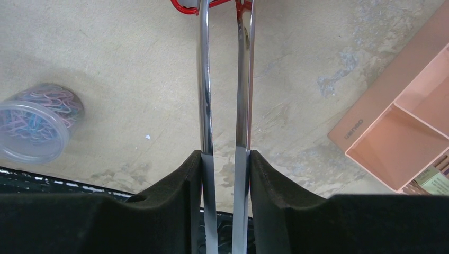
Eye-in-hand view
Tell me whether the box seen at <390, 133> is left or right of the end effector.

right

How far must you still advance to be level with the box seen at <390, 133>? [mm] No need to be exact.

around 112 millimetres

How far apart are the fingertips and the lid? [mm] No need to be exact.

around 185 millimetres

